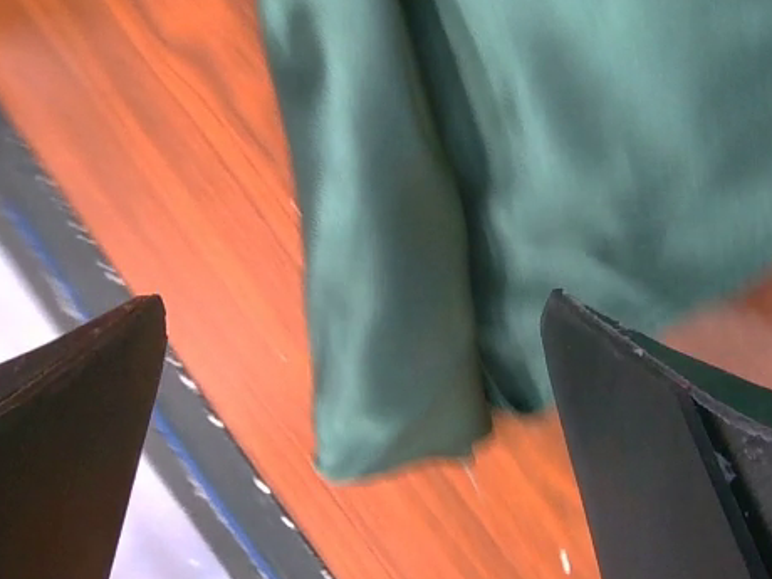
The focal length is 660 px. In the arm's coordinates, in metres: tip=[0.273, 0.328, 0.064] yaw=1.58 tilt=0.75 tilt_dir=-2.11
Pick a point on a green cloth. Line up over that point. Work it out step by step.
Green cloth: at (584, 71)
Spot straight below the gripper: (415, 261)
Offset right in the picture: about 0.025 m
Offset up in the picture: about 0.048 m
Picture right, in the arm's axes = (cos(yaw), sin(yaw)) = (cos(1.58), sin(1.58)) = (-0.009, 1.000)
Picture up, in the arm's axes = (-sin(yaw), cos(yaw)) = (-1.000, -0.009)
Move = offset right * picture right + offset up * picture up = 0.025 * (-0.009, 1.000) + 0.048 * (-1.000, -0.009) = (-0.048, 0.025) m
New position = tip + move = (0.273, 0.328) + (-0.048, 0.025) = (0.225, 0.353) m
Length of the move = sqrt((-0.048)^2 + 0.025^2) = 0.054 m
Lined up to begin with (within 0.02 m)? 0.054 >= 0.02, so no
